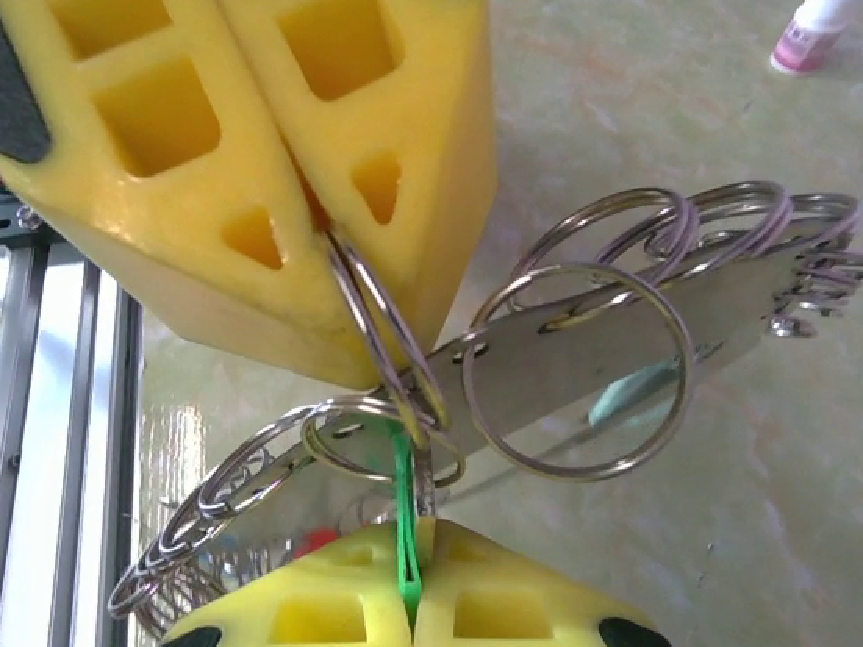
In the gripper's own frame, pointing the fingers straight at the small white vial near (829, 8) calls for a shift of 24 cm to the right and 9 cm up.
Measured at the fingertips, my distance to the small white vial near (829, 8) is 40 cm.
